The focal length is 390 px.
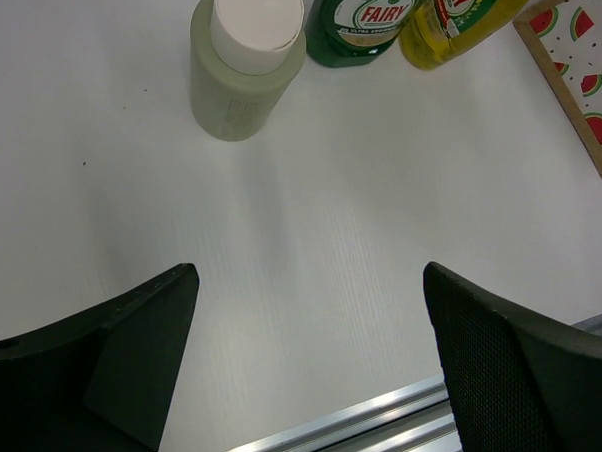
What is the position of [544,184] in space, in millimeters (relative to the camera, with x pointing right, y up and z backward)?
(277, 47, -437)

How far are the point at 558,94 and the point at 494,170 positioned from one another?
5.17 inches

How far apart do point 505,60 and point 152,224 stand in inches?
16.24

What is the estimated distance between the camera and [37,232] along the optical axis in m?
0.30

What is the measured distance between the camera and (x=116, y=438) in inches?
3.68

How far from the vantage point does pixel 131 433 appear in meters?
0.10

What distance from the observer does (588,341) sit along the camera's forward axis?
74 mm

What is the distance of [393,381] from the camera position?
376 mm

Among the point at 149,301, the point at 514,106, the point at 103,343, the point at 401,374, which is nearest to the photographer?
the point at 103,343

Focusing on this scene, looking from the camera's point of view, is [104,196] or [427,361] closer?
[104,196]

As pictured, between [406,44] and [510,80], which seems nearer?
[406,44]

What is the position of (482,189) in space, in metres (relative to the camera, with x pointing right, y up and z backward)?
(0.194, 0.039, -0.414)

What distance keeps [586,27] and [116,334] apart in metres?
0.50

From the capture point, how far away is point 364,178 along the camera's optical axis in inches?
14.86

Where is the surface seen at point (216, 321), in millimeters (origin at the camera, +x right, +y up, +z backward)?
(-72, -82, -334)

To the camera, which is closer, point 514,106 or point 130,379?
point 130,379

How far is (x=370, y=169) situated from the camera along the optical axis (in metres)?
0.38

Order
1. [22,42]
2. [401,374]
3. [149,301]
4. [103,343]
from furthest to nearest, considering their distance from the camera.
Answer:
1. [401,374]
2. [22,42]
3. [149,301]
4. [103,343]

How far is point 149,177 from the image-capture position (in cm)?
32.5

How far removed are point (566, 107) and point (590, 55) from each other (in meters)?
0.06

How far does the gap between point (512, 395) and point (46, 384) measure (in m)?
0.09

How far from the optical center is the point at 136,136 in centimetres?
32.4

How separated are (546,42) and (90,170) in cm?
48.7
